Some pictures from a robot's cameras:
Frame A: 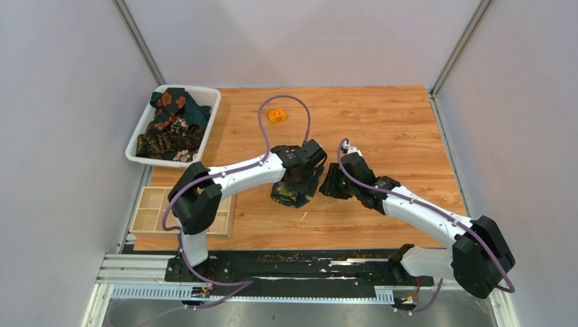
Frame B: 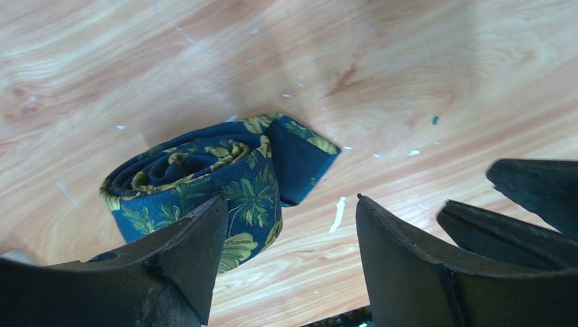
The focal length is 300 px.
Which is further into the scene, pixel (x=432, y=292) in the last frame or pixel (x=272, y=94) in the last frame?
pixel (x=272, y=94) in the last frame

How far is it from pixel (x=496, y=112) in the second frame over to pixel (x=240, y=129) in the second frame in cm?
16.6

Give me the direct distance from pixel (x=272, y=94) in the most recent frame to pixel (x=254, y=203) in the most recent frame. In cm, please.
6.9

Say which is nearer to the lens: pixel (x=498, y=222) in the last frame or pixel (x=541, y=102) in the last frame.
pixel (x=498, y=222) in the last frame

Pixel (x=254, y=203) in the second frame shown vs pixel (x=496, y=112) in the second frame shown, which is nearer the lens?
pixel (x=254, y=203) in the second frame shown

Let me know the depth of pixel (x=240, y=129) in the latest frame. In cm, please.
18.3

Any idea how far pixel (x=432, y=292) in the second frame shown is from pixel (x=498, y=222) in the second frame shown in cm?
4.8

